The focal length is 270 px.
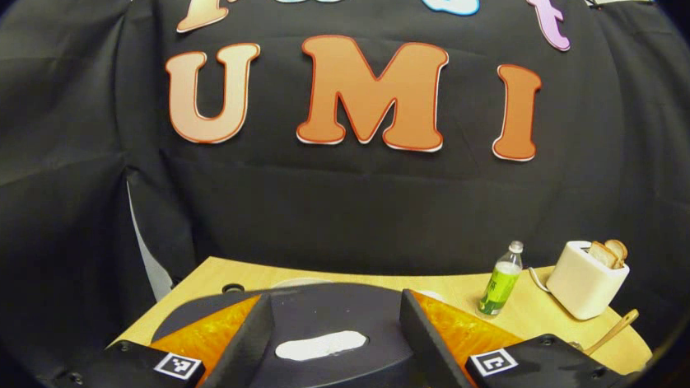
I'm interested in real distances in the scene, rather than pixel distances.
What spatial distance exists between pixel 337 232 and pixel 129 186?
797mm

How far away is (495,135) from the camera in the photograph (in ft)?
1.963

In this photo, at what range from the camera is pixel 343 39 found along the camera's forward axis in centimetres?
55.5

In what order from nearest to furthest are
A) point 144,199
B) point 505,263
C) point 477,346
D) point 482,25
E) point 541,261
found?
1. point 477,346
2. point 505,263
3. point 482,25
4. point 541,261
5. point 144,199

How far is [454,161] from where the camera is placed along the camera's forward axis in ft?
2.045

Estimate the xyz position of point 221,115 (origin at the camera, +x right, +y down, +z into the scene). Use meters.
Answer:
(-0.331, -0.239, 0.626)

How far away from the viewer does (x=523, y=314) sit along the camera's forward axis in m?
0.462

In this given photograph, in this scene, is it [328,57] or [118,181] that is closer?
[328,57]

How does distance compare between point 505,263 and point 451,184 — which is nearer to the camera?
point 505,263

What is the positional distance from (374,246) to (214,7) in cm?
95.3

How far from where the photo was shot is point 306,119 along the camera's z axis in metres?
0.614

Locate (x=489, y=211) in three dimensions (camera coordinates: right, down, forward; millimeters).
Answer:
(400, 57, 650)

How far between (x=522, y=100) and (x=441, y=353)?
29.79 inches

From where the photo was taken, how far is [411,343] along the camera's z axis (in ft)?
0.376

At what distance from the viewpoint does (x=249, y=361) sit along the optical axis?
9.0 centimetres

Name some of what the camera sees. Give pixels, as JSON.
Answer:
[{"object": "black rice cooker", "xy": [330, 387]}]

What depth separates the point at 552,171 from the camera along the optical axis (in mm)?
607

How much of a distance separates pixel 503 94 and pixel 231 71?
73.5 cm
